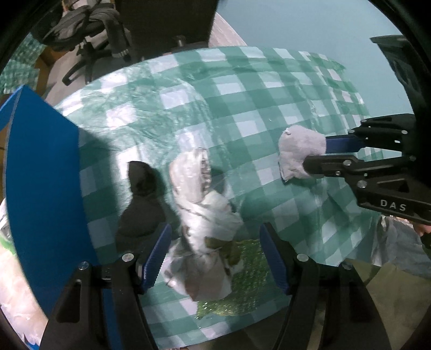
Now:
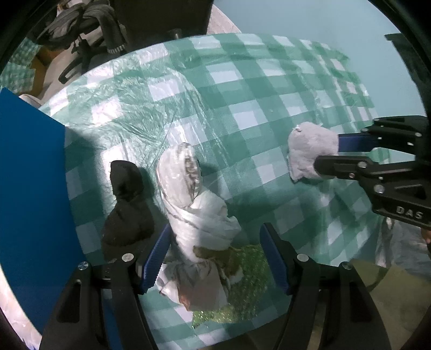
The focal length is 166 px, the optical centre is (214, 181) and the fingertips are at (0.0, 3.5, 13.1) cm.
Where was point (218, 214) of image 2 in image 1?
[224, 210]
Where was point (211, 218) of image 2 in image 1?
[220, 213]
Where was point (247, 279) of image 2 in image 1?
[247, 271]
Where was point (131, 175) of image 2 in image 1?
[147, 174]
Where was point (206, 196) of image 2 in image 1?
[214, 195]
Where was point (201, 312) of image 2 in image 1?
[205, 303]
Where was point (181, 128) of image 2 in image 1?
[191, 134]
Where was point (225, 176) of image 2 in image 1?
[229, 177]
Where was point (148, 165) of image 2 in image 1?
[161, 167]
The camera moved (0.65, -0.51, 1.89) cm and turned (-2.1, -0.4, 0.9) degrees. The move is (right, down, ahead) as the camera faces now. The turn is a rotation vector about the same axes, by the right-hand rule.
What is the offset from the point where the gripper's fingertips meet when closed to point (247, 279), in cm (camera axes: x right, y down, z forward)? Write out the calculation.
In image 1: (247, 271)
Lens distortion: too large to triangulate
Depth by eye ≈ 13.4 cm
Right of the camera ≈ 3.0 cm
Down from the camera ≈ 9.1 cm
From the fingertips = (right, down, depth) - fingertips = (3.0, 9.1, 13.4) - (0.0, 3.5, 13.1) = (3.0, 5.6, 0.3) cm
Would closing now pinch that exact spot? no
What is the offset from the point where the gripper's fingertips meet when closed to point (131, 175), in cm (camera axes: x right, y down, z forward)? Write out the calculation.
In image 1: (147, 174)
Lens distortion: too large to triangulate
Depth by eye ≈ 11.4 cm
Right of the camera ≈ -6.3 cm
Down from the camera ≈ -0.5 cm
From the fingertips = (right, down, depth) - fingertips = (-6.3, -0.5, 11.4) - (0.0, 3.5, 13.1) = (-6.3, -4.0, -1.7) cm
Would closing now pinch that exact spot? no
